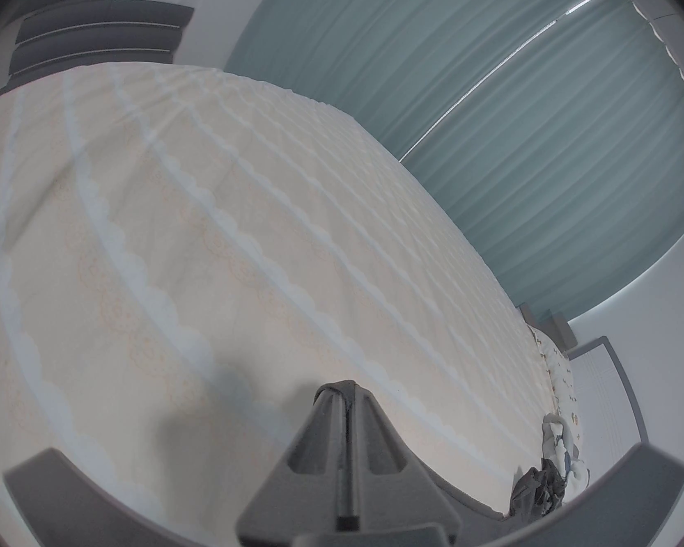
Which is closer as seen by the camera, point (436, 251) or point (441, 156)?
point (436, 251)

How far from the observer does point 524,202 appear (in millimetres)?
968

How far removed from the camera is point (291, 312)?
5.88 inches

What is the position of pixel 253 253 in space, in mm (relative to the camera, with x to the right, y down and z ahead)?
(-68, -16, 156)

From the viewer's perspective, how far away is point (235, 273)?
0.454 feet

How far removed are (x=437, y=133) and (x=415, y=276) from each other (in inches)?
44.62

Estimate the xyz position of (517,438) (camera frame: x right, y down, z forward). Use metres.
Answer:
(0.333, 0.310, 0.260)

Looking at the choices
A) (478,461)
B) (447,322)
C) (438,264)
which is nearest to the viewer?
(478,461)

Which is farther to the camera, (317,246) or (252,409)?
(317,246)

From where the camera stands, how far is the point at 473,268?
65.4 centimetres

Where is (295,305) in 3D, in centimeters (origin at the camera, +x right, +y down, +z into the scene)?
(-3.4, 2.4, 15.5)

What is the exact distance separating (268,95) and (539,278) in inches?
68.76

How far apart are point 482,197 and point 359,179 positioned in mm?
1062

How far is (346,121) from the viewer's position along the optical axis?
0.746m

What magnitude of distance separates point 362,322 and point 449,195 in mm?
1246

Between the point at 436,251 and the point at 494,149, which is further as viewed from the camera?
the point at 494,149

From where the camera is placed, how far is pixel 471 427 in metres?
0.200

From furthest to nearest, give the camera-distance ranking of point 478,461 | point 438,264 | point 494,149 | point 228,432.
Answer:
point 494,149 > point 438,264 > point 478,461 > point 228,432

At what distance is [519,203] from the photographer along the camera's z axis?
0.985 m

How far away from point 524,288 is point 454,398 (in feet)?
5.004

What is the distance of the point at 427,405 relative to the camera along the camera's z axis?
17.9 cm

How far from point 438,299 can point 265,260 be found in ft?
0.893

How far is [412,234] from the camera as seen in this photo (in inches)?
16.03
